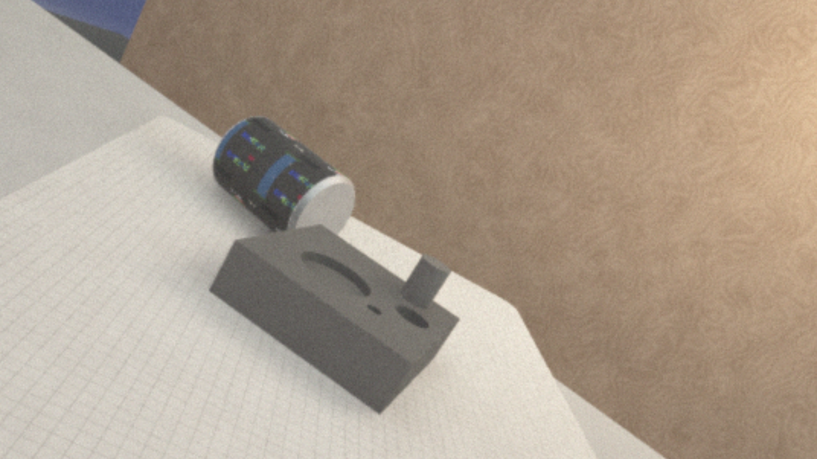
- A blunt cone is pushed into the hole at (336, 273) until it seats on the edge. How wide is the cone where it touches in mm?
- 53 mm.
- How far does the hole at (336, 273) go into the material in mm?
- 7 mm.
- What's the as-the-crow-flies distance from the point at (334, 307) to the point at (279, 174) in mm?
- 190 mm.
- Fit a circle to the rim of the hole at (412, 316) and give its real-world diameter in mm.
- 27 mm.
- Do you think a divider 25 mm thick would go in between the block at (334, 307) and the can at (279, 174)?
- No.
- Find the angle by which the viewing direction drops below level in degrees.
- 12 degrees.
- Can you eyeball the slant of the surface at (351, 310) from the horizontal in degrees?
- 1 degree.
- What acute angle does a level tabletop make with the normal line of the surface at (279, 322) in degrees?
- 0 degrees.
